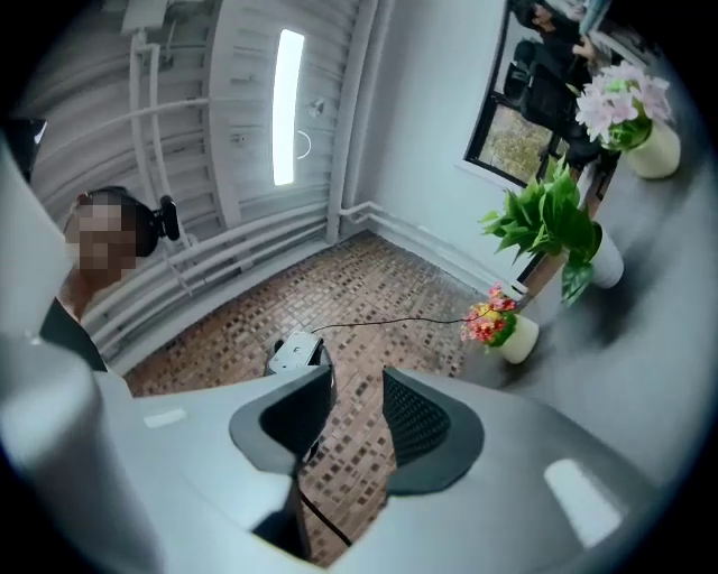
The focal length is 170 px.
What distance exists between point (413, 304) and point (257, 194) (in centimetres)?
206.3

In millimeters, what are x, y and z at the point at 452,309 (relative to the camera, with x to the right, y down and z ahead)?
(1060, 296, 1738)

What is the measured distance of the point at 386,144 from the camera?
1769 millimetres

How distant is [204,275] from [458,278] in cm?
295.1

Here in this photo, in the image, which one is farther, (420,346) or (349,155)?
(349,155)

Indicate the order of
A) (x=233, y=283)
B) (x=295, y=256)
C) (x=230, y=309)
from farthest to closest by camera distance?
(x=295, y=256) → (x=233, y=283) → (x=230, y=309)

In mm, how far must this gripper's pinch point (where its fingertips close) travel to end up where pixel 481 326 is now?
390

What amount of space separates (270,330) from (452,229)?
220.7 centimetres

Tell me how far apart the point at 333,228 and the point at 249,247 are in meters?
1.059

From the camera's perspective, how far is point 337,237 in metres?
2.220

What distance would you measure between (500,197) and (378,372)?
2109 millimetres

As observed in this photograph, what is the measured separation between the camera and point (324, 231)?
232.2 cm

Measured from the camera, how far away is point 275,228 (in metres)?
1.669

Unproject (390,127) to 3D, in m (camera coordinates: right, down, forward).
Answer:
(0.406, -1.911, 1.614)

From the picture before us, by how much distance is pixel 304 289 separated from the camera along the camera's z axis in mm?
1625

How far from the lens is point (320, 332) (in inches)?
52.53

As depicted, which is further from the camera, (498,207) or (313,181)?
(313,181)

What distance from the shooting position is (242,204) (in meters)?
1.500

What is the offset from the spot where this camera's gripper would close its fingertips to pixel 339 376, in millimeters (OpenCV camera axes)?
(-123, 606, 1007)

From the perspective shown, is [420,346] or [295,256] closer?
[420,346]

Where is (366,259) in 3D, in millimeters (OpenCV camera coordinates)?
(109, -304, 2124)

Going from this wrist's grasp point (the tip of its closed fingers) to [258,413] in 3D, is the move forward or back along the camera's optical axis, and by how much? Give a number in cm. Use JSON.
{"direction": "back", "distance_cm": 5.9}

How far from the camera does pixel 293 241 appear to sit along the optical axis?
201.7 cm

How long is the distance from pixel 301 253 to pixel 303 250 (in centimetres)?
7.7

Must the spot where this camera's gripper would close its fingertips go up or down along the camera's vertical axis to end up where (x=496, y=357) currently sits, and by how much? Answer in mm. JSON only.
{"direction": "down", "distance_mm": 194}

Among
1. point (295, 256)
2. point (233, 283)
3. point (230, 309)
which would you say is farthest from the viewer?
point (295, 256)

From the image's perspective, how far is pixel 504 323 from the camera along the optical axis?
324 mm
